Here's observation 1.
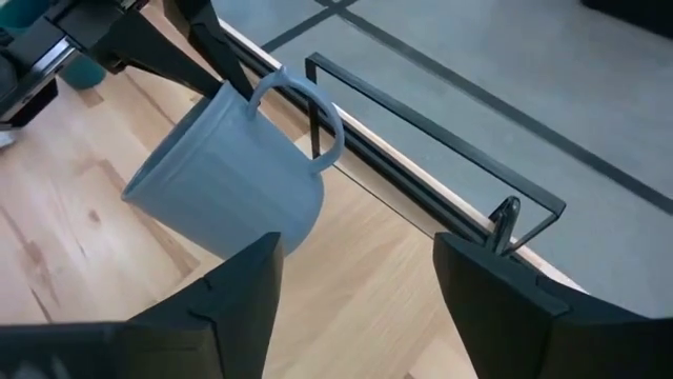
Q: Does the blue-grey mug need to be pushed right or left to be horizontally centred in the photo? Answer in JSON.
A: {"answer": "right"}
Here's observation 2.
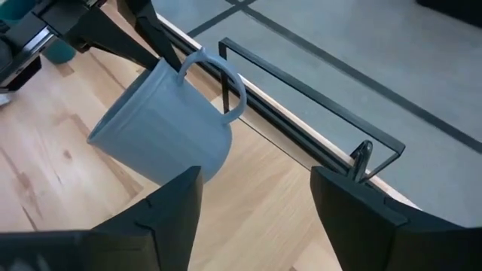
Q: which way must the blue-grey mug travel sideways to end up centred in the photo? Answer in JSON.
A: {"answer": "right"}
